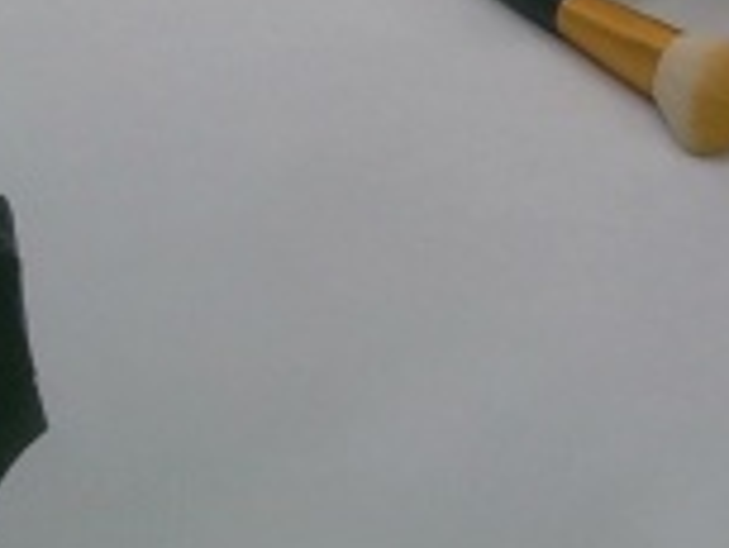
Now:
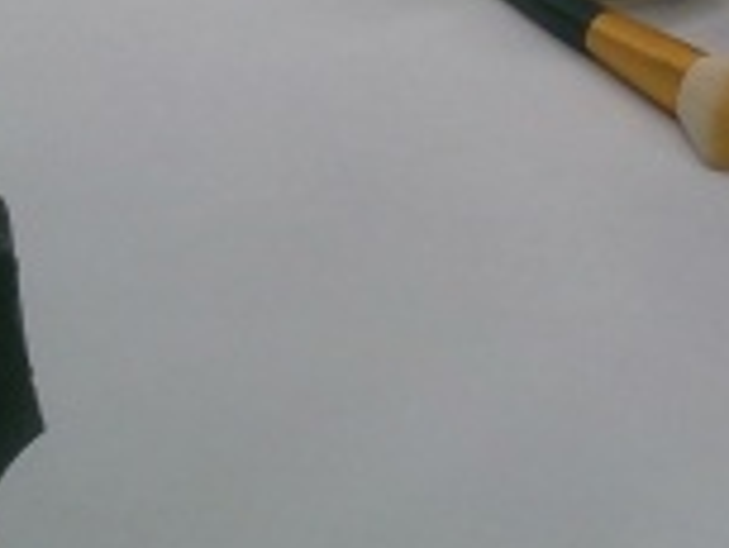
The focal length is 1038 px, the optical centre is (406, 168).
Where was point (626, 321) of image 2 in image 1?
[608, 325]
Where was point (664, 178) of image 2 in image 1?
[643, 166]
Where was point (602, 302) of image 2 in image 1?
[582, 305]
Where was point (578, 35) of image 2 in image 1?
[549, 15]
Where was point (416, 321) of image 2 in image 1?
[385, 334]
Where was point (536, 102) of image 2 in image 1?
[506, 87]
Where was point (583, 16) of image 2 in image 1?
out of view
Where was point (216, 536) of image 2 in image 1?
out of view
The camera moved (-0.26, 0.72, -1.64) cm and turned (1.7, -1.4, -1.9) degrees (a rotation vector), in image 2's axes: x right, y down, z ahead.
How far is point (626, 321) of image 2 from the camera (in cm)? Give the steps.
Match in image 1: (608, 325)
Lens distortion: small
Without the rotation = (608, 325) rotated by (-1.7, 1.4, 1.9) degrees = (630, 365)
Shift in y = 365 - 321 = 44 px
Pixels from centre = 365 - 168 = 197 px
Depth = (focal length * move down - pixels from centre * move ahead) / shift = (1038 * 0.72 - 197 * (-1.64)) / 44 = (747.36 - (-323.08)) / 44 = 1070.44 / 44 = 24.3 cm
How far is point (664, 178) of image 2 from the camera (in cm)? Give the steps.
Match in image 1: (643, 166)
Lens distortion: small
Without the rotation = (643, 166) rotated by (-1.7, 1.4, 1.9) degrees = (669, 205)
Shift in y = 205 - 178 = 27 px
Pixels from centre = 205 - 168 = 37 px
Depth = (focal length * move down - pixels from centre * move ahead) / shift = (1038 * 0.72 - 37 * (-1.64)) / 27 = (747.36 - (-60.68)) / 27 = 808.04 / 27 = 29.9 cm
